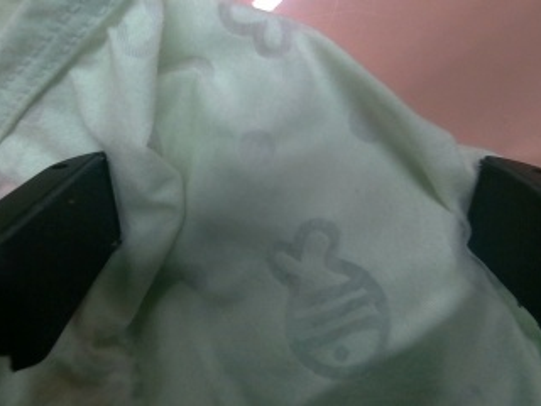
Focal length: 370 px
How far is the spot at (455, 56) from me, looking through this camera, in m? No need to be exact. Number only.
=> 0.09
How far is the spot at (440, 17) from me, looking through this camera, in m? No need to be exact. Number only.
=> 0.09
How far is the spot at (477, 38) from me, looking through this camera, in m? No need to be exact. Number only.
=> 0.09
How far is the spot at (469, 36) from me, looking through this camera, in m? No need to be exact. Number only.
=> 0.09
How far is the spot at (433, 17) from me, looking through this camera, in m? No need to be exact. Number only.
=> 0.09
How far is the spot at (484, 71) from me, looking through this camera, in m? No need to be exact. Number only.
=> 0.09
